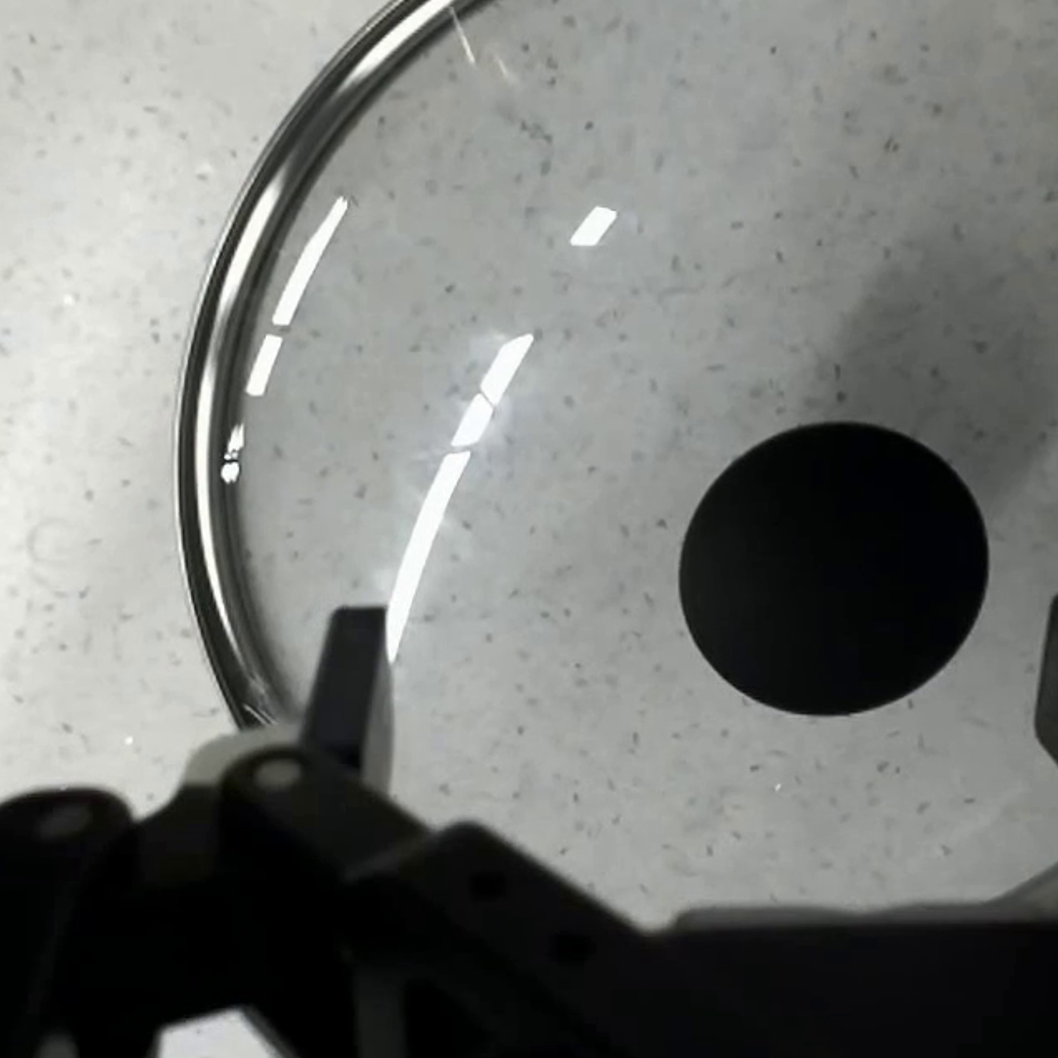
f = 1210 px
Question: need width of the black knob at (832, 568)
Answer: 6cm.

